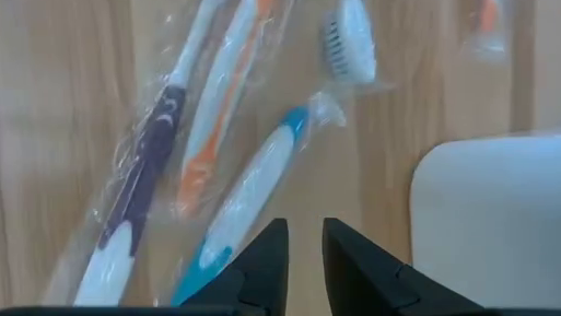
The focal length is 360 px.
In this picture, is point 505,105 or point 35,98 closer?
point 35,98

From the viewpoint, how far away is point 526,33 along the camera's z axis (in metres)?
0.180

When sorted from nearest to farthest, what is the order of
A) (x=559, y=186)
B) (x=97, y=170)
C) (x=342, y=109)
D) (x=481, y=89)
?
(x=559, y=186)
(x=97, y=170)
(x=342, y=109)
(x=481, y=89)

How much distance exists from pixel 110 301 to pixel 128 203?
0.036 m

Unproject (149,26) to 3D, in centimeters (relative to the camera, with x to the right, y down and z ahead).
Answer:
(-4.6, -4.6, 12.5)

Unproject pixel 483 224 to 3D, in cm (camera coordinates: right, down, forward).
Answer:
(7.2, 2.4, 12.4)

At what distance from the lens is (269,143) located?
14.0 cm

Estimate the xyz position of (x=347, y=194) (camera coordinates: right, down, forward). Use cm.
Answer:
(2.9, 1.6, 15.3)

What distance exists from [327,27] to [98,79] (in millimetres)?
89

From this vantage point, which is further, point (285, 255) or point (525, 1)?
point (525, 1)

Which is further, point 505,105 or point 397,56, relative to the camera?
point 505,105

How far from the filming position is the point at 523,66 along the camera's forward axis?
7.14 inches

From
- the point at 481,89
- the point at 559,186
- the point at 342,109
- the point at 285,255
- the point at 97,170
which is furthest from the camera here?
the point at 481,89

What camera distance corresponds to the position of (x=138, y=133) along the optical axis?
12.5cm

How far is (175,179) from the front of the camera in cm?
13.0

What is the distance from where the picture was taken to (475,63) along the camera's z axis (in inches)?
6.75

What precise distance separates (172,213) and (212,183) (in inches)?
0.73

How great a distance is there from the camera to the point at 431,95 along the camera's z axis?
164mm

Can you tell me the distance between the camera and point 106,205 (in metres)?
0.123

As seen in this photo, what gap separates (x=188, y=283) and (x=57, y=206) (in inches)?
2.09

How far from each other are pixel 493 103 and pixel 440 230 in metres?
0.076

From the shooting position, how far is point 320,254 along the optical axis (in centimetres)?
15.1
